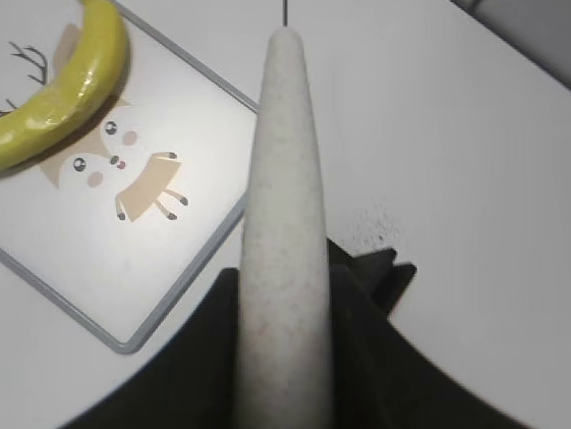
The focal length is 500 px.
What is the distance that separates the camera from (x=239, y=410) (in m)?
0.092

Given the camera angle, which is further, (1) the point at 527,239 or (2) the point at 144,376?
(1) the point at 527,239

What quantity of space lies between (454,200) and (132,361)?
29.4cm

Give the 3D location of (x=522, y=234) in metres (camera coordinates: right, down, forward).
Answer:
(0.202, 0.017, 0.427)

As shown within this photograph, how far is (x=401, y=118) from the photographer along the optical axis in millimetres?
435

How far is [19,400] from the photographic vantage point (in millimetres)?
386

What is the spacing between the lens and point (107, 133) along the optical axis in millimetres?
414

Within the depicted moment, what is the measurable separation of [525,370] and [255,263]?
390mm

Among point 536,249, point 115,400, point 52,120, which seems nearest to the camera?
point 115,400

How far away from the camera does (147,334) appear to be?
0.394 meters

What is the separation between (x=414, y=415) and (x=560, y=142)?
0.447 meters

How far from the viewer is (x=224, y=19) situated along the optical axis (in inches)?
17.21

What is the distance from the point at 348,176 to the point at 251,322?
341 mm

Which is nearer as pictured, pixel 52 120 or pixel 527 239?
pixel 52 120

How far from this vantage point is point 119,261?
1.313 ft

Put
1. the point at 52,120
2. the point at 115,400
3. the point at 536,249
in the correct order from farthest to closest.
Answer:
1. the point at 536,249
2. the point at 52,120
3. the point at 115,400

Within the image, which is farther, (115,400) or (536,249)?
(536,249)

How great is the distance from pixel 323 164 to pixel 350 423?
1.159 ft

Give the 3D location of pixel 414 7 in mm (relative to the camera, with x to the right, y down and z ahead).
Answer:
(117, -187, 449)

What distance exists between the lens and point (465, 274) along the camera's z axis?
1.377 feet

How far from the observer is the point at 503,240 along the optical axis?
16.75 inches

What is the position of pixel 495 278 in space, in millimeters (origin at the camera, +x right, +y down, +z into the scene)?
(176, 54, 421)
